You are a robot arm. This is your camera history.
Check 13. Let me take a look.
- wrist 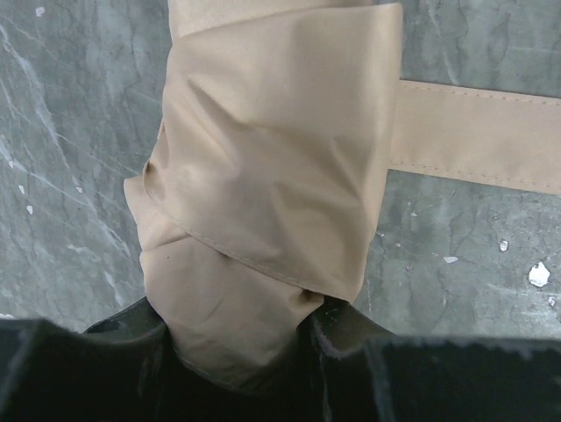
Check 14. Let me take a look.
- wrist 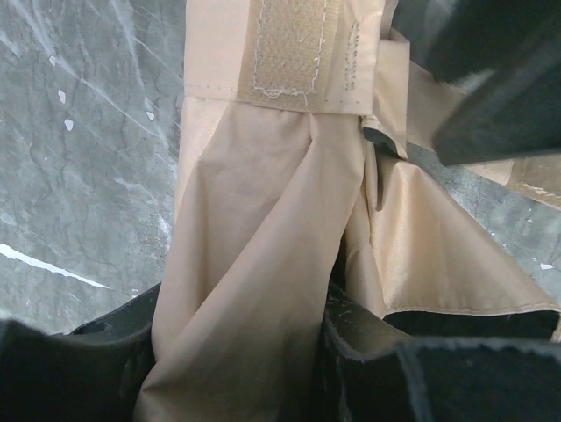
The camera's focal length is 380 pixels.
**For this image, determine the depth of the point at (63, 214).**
0.164 m

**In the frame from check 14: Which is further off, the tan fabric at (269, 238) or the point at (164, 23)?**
the point at (164, 23)

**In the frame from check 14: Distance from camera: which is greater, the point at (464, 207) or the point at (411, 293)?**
the point at (464, 207)

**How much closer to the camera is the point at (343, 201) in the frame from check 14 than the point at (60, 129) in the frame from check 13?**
0.086 m

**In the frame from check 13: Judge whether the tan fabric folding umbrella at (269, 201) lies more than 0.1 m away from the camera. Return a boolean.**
false

